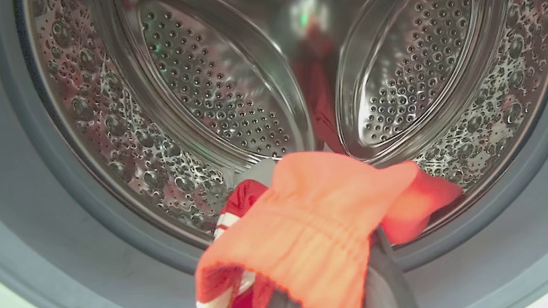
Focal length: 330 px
Question: What is the depth separation between the spot at pixel (25, 116) and the spot at pixel (87, 150), the farther of the two?
Answer: 3.5 cm.

Question: What's the 3D distance the spot at pixel (5, 50) to the spot at pixel (154, 290)?
Answer: 13.2 cm.

Question: What's the depth to the spot at pixel (270, 77)?
Answer: 44.8 cm.

Question: Looking at this photo, what's the depth of the spot at pixel (7, 178)?
Answer: 16.1 cm.

Question: What's the distance to the spot at pixel (56, 159) from the camera position?
Answer: 19.0 cm.

Question: How far back from the lens is the spot at pixel (154, 290)?
Answer: 17.8 cm.

Question: What's the depth to the spot at pixel (5, 50)?
Answer: 17.0 cm.

Question: What is the distance between the spot at pixel (270, 77) and the spot at pixel (56, 159), measured point to point?
Answer: 29.9 cm.

